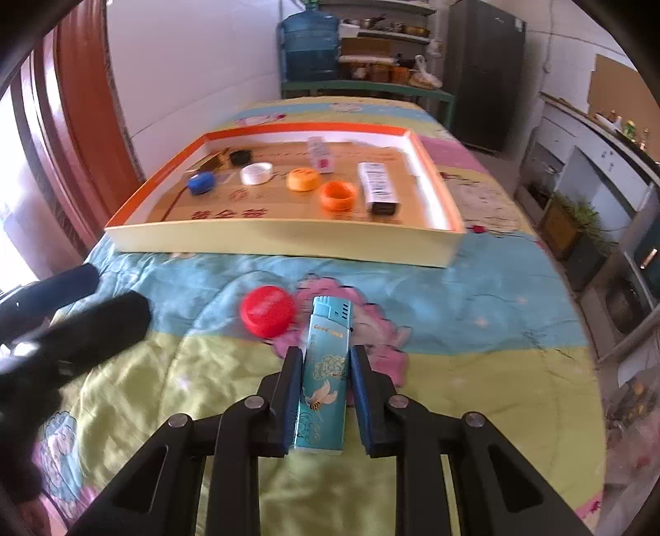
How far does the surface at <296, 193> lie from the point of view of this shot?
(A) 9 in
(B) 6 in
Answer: (A) 9 in
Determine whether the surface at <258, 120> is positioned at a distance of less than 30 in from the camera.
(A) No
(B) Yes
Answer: (B) Yes
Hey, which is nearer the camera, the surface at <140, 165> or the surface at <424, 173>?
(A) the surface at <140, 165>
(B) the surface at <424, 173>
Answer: (B) the surface at <424, 173>
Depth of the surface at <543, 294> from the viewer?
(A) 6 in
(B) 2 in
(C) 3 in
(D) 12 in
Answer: (A) 6 in
